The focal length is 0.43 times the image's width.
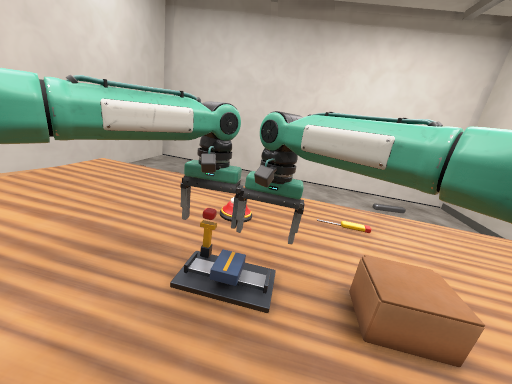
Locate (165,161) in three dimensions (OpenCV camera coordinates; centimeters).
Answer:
(-188.6, -63.6, 480.8)

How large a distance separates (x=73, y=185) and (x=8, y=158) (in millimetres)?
2573

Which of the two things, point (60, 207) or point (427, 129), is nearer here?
point (427, 129)

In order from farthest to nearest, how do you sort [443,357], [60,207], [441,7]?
[441,7], [60,207], [443,357]

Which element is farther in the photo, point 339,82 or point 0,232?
point 339,82

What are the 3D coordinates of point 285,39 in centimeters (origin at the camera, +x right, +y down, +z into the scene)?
(55.2, -285.4, 431.7)

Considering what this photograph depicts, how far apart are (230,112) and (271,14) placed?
494.8cm

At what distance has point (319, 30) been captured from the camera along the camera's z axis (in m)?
4.180

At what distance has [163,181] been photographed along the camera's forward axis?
3.414 feet

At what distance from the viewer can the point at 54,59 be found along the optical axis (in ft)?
8.908

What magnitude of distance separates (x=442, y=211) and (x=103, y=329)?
5521 mm

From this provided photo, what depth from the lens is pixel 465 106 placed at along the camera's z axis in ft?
13.496

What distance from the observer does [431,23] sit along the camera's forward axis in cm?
386.7

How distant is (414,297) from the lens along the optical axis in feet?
1.287

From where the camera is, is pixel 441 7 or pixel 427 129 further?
pixel 441 7

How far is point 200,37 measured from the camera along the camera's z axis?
4.572m

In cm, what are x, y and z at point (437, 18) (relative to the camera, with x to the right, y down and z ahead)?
(301.7, -288.4, 383.4)

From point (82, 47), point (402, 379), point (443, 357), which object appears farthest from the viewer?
point (82, 47)

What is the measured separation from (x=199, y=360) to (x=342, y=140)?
14.62 inches

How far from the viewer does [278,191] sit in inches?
17.28

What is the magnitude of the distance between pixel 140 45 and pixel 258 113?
2.384 m

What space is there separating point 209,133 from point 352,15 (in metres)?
4.995

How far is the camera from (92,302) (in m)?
0.399
